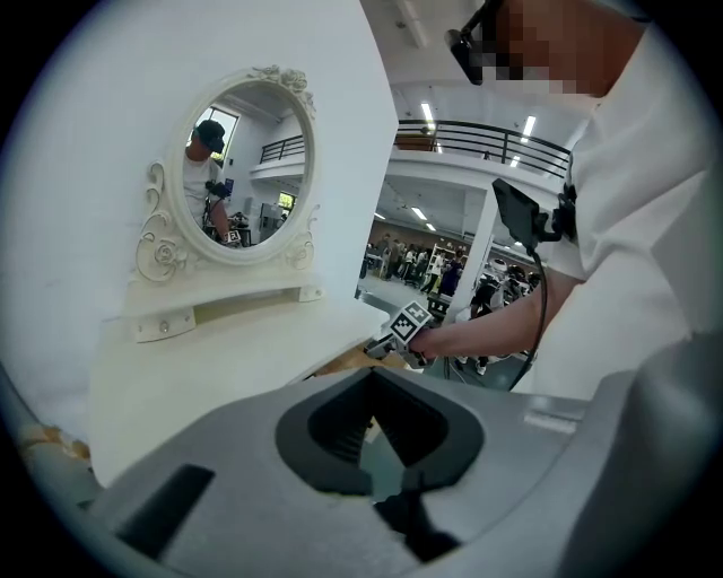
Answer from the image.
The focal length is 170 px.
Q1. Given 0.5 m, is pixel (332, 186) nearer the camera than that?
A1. no

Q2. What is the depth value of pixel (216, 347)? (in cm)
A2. roughly 33.4 cm

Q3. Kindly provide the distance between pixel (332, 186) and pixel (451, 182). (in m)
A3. roughly 2.530 m

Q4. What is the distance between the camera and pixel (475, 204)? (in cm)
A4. roughly 285.2 cm

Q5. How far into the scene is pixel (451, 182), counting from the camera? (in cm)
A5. roughly 233.5 cm

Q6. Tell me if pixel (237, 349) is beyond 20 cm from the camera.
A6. yes

